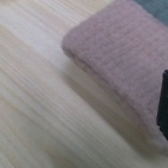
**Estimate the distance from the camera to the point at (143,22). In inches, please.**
5.7 inches.

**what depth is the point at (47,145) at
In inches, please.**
5.2 inches.

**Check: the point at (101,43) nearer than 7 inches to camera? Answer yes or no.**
Yes.

